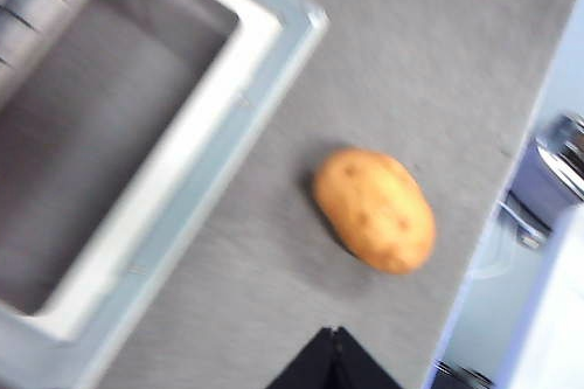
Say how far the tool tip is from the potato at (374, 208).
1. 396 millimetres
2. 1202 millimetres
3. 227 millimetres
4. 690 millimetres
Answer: 3
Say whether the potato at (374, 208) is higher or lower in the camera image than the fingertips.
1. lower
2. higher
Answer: 2
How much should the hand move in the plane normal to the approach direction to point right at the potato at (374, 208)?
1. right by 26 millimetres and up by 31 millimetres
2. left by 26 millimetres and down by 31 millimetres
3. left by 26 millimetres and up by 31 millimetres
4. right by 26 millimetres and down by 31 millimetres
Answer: 4
